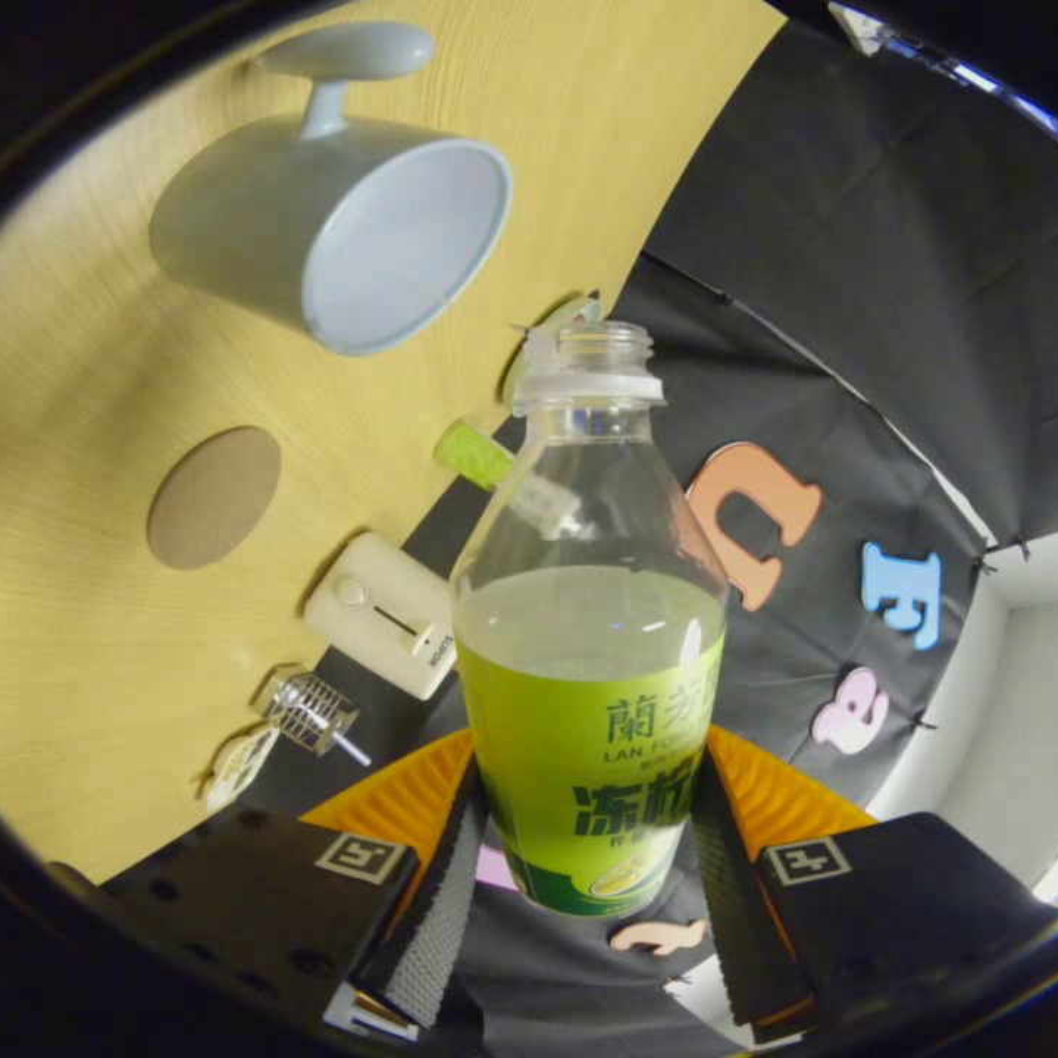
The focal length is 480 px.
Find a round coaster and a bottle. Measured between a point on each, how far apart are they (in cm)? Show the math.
Round coaster: at (216, 495), depth ≈ 25.4 cm
Bottle: at (591, 648), depth ≈ 8.3 cm
Difference across the image ≈ 27.6 cm
Depth difference = 25.4 - 8.3 = 17.1 cm
Total distance = √(difference across the image² + depth difference²) = √(27.6² + 17.1²) = 32.5 cm
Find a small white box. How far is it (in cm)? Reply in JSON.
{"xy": [384, 613], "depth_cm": 43.0}
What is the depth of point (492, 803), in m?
0.107
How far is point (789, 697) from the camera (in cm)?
90.8
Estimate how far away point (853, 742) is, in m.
0.963
